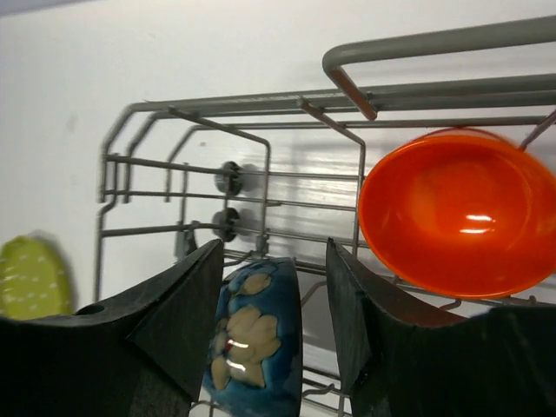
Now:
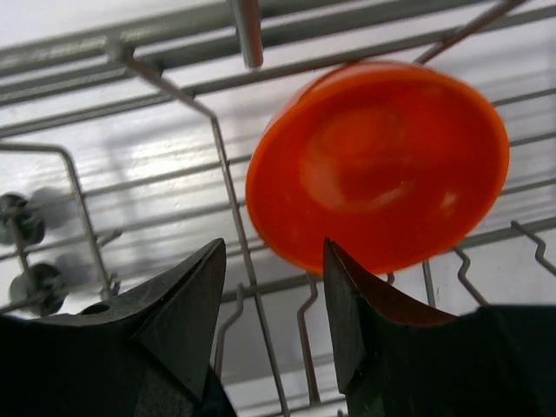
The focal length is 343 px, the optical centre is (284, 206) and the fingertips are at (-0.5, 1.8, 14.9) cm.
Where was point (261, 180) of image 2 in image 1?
[371, 191]
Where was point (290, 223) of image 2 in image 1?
[390, 234]
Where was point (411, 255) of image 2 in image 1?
[477, 289]
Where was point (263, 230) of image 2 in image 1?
[367, 233]
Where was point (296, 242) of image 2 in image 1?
[391, 250]
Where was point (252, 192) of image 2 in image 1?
[363, 200]
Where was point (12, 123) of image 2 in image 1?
[247, 122]
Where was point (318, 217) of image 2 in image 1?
[414, 236]
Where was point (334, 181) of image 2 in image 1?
[432, 211]
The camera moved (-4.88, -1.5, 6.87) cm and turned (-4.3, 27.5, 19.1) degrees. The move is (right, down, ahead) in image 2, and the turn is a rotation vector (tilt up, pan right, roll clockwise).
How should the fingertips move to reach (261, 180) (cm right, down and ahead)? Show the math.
In image 1: (371, 191)
Lens distortion: small
Without the rotation = (371, 191) rotated by (4.3, -27.5, -19.1) degrees = (192, 165)
Shift in x = 192 − 261 = -69 px
Pixels from centre = 192 − 284 = -92 px
Depth = (focal length × move right − pixels from centre × move ahead) ÷ shift = (343 × (-4.88) − (-92) × 6.87) ÷ (-69) = (-1673.84 − (-632.04)) ÷ (-69) = -1041.8 ÷ (-69) = 15.1 cm
Right of the camera = (x − centre x) × depth ÷ focal length = (261 − 284) × 15.1 ÷ 343 = -1.0 cm
Down from the camera = (y − centre y) × depth ÷ focal length = (180 − 206) × 15.1 ÷ 343 = -1.1 cm
From the fingertips = (right, down, depth) − fingertips = (-1.0, -1.1, 15.1) − (-0.5, 1.8, 14.9) = (-0.5, -2.9, 0.2) cm
Is that point where the fingertips would close? no
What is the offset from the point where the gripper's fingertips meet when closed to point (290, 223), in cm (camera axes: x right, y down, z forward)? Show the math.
In image 1: (390, 234)
Lens distortion: small
Without the rotation = (390, 234) rotated by (4.3, -27.5, -19.1) degrees = (223, 200)
Shift in x = 223 − 290 = -67 px
Pixels from centre = 223 − 284 = -61 px
Depth = (focal length × move right − pixels from centre × move ahead) ÷ shift = (343 × (-4.88) − (-61) × 6.87) ÷ (-67) = (-1673.84 − (-419.07)) ÷ (-67) = -1254.77 ÷ (-67) = 18.7 cm
Right of the camera = (x − centre x) × depth ÷ focal length = (290 − 284) × 18.7 ÷ 343 = 0.3 cm
Down from the camera = (y − centre y) × depth ÷ focal length = (223 − 206) × 18.7 ÷ 343 = 0.9 cm
From the fingertips = (right, down, depth) − fingertips = (0.3, 0.9, 18.7) − (-0.5, 1.8, 14.9) = (0.8, -0.9, 3.8) cm
Is that point where the fingertips would close? no
